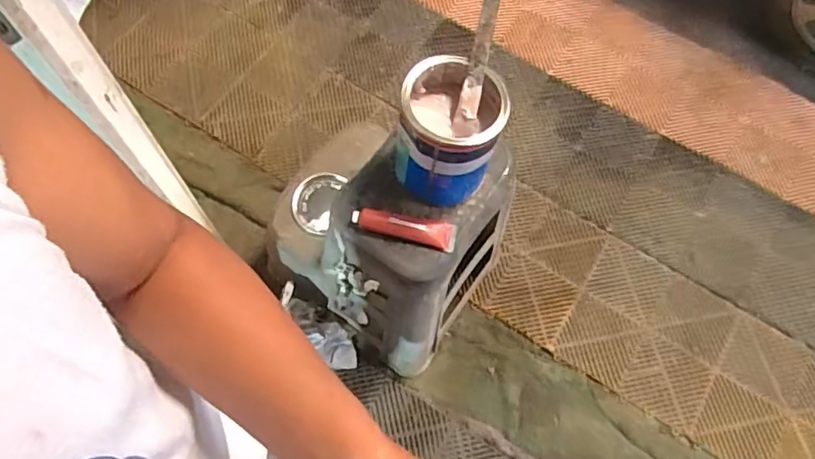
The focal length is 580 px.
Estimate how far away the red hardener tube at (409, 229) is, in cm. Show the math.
Edge pixels: (353, 212), (455, 240)
True size ≈ 18.1 cm
Apparent size = sqrt((455 - 353)^2 + (240 - 212)^2) = 106 px
Distance from the camera = focal length * true size / apparent size = 580 * 18.1 / 106 = 99.0 cm
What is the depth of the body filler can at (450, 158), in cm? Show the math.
Edge pixels: (452, 55), (452, 206)
True size ≈ 24.7 cm
Apparent size = 206 - 55 = 151 px
Distance from the camera = focal length * true size / apparent size = 580 * 24.7 / 151 = 94.9 cm
